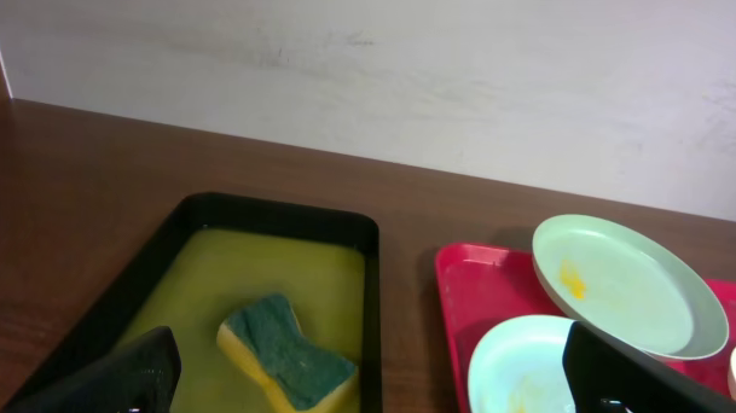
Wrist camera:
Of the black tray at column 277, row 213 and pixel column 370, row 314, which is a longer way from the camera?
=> black tray at column 277, row 213
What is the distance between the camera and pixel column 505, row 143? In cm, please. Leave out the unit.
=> 61.0
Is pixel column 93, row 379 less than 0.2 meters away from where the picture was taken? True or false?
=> True
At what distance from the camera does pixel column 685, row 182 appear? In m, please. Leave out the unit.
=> 0.629
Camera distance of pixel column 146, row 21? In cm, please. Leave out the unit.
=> 54.9
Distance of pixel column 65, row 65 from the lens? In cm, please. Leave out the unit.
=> 58.5
